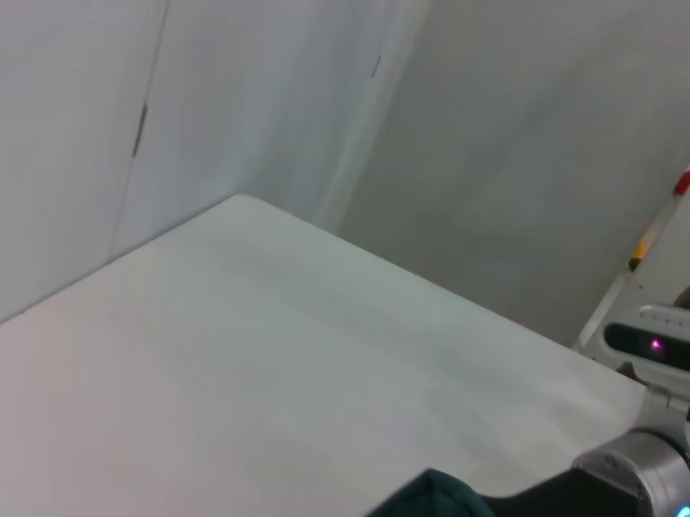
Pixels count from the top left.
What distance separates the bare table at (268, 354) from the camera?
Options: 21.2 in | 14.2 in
21.2 in
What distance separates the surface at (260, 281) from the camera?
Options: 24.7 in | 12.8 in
24.7 in
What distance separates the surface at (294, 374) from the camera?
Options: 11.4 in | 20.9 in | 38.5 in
20.9 in
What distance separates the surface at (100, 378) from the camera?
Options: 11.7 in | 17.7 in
17.7 in
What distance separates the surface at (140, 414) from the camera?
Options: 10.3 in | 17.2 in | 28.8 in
17.2 in
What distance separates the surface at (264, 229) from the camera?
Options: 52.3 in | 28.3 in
28.3 in
